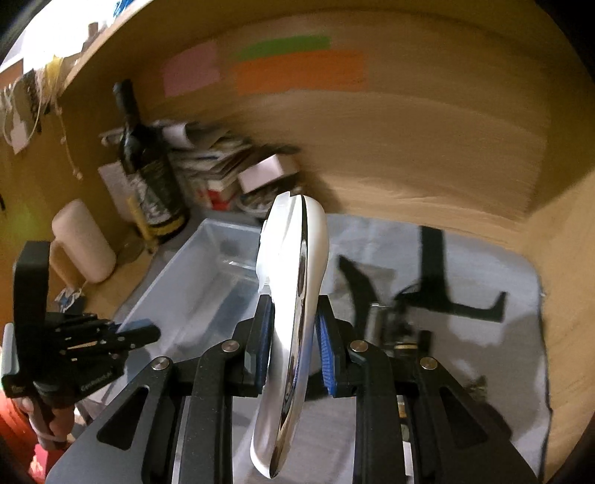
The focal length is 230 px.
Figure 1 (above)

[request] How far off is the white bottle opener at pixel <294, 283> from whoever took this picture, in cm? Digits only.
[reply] 10.0
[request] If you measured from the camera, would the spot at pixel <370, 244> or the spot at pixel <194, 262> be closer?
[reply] spot at pixel <194, 262>
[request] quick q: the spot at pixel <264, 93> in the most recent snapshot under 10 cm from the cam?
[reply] No.
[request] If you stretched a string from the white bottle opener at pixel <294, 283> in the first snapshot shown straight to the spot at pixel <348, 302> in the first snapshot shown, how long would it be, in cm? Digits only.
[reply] 17.0
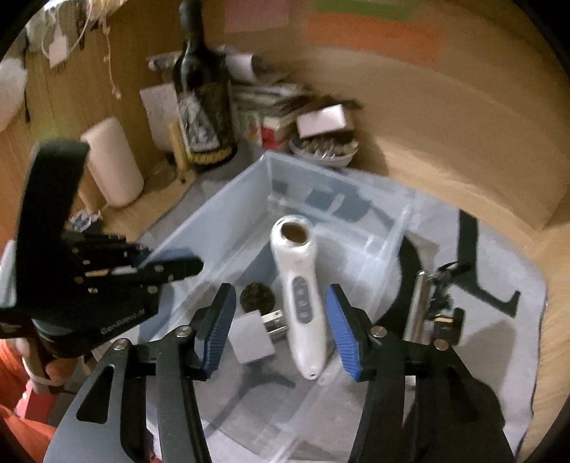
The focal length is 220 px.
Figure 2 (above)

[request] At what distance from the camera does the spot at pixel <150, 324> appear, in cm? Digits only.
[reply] 18.0
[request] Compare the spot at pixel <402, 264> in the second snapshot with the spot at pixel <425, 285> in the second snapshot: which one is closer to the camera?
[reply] spot at pixel <425, 285> in the second snapshot
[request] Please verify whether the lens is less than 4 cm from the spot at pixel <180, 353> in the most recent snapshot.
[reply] No.
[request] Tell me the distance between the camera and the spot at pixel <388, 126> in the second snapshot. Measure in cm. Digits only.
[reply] 29.2
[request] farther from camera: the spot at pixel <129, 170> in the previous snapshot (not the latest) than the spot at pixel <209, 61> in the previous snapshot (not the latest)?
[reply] No.
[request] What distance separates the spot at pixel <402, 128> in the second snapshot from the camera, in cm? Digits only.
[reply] 28.0
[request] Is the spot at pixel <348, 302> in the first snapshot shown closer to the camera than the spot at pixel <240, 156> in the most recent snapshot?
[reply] Yes.
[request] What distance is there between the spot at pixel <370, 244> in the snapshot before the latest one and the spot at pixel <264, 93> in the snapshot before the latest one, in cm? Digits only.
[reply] 29.0
